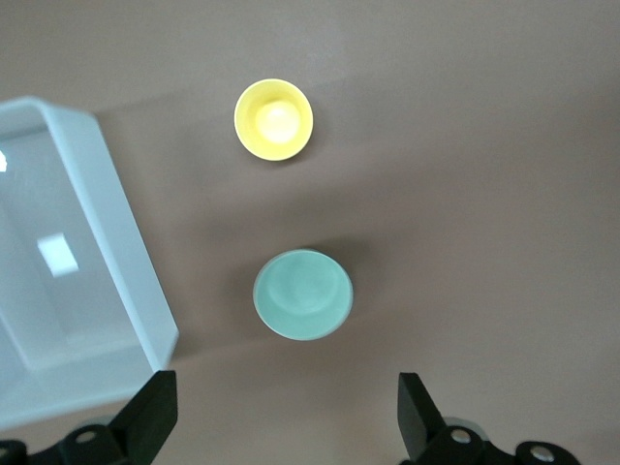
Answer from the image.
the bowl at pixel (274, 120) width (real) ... 81 mm
